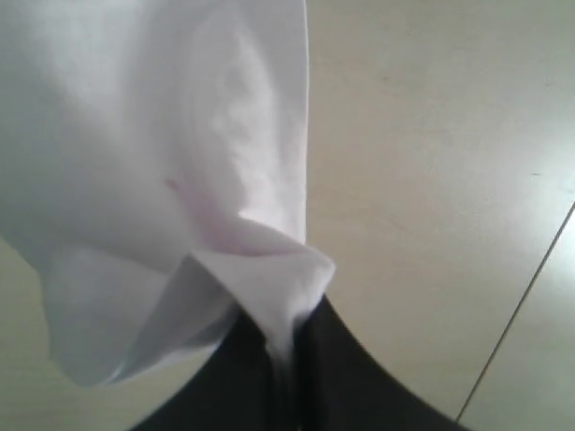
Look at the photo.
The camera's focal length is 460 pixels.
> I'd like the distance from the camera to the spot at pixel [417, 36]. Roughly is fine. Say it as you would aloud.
ten inches
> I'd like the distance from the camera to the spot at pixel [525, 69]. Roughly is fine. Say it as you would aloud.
twelve inches
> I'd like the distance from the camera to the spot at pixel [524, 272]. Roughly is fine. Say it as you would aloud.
sixteen inches
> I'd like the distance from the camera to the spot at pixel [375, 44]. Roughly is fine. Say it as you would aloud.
ten inches
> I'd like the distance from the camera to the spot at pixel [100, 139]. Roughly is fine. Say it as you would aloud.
nine inches
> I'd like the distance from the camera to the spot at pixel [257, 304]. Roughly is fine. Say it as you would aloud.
four inches
